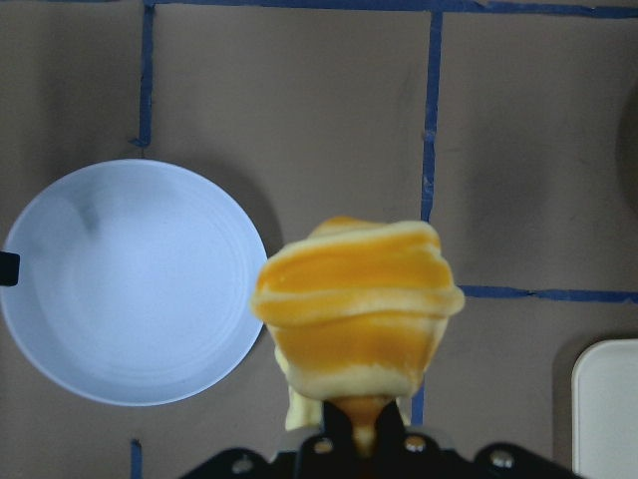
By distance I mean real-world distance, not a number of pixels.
The distance from pixel (566,421) to pixel (434,265) is 36 cm.
Comparing how far pixel (434,265) and pixel (566,421) are from the camera, the farther is pixel (566,421).
In camera coordinates, the plate at (130,284) has a depth of 40 cm.
From the lens, pixel (180,353) is about 40 cm away.
Comparing pixel (430,450) with pixel (578,237), the nearer to the camera is pixel (430,450).
